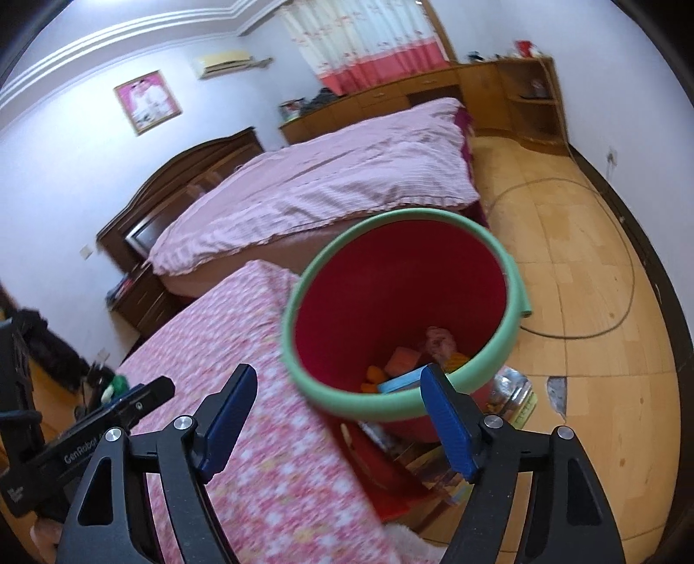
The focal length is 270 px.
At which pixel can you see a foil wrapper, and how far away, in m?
(512, 391), 0.334 m

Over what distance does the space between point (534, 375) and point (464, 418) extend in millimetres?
760

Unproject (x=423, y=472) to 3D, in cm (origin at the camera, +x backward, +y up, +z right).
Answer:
(-31.9, -25.8, 12.1)

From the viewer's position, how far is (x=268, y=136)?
2.851 meters

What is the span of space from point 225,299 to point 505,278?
0.411 m

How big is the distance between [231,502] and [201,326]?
0.995 feet

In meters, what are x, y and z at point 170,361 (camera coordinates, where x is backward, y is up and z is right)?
(-0.371, -0.106, -0.283)

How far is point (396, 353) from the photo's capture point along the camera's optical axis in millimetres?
432

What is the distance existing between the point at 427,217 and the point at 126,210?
2319 millimetres

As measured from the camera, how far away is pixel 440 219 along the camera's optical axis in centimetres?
28.5

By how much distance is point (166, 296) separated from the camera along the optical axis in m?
1.658

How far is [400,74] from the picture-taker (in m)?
2.187

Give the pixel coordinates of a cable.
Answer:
(610, 329)

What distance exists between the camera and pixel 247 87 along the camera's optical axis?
96.77 inches

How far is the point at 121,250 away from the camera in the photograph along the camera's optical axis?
62.34 inches

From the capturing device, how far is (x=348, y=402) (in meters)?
0.178

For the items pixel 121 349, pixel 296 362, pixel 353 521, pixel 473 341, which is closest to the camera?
pixel 353 521

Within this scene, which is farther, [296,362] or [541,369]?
[541,369]

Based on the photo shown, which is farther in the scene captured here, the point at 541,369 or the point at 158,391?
the point at 541,369
